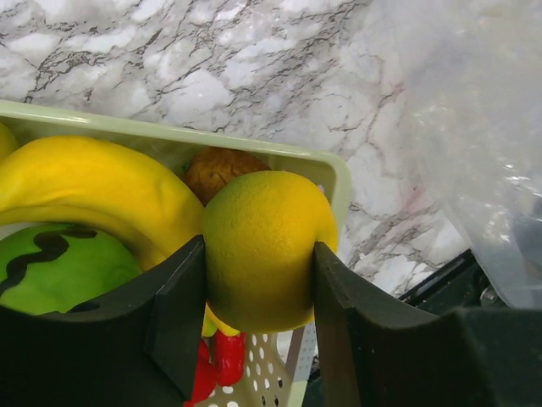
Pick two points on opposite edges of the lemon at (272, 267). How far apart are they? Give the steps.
True span ≈ 6.6 cm
Opposite edges: (265, 172), (277, 330)
Apparent span = √((277 − 265)² + (330 − 172)²) = 158 px
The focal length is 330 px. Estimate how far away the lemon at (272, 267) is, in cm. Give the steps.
Depth = focal length × true span / apparent span = 330 × 6.6 / 158 = 13.8 cm
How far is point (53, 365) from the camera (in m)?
0.047
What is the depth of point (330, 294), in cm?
9.1
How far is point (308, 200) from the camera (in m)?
0.139
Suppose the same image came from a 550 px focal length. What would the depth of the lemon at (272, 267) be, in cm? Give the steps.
Depth = focal length × true span / apparent span = 550 × 6.6 / 158 = 23.0 cm
